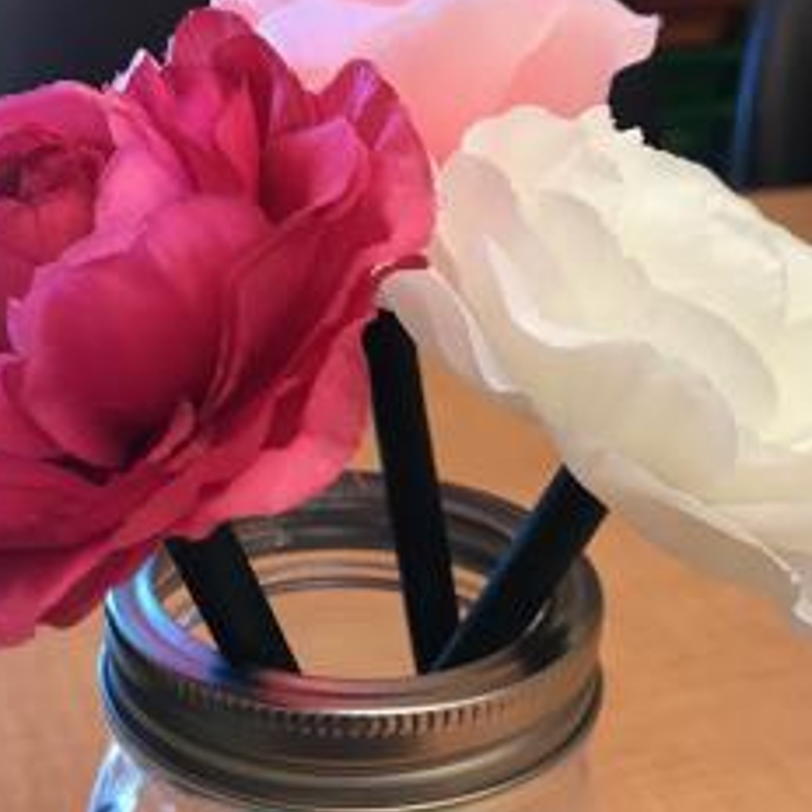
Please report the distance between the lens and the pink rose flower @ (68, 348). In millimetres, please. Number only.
333

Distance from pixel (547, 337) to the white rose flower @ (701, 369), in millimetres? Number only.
21

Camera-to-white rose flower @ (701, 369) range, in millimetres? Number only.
351

